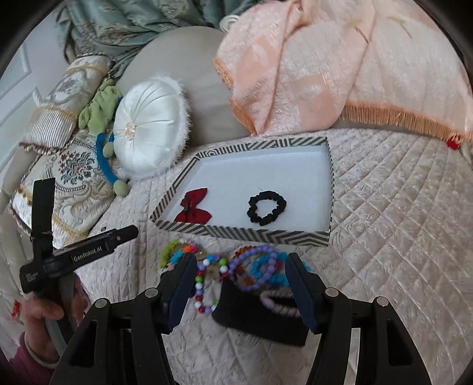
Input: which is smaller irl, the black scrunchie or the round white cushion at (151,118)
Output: the black scrunchie
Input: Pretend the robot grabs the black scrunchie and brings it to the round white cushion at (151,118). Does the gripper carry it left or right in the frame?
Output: left
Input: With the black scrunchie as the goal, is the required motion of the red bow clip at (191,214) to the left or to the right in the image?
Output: right
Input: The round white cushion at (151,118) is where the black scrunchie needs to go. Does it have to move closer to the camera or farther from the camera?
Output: farther
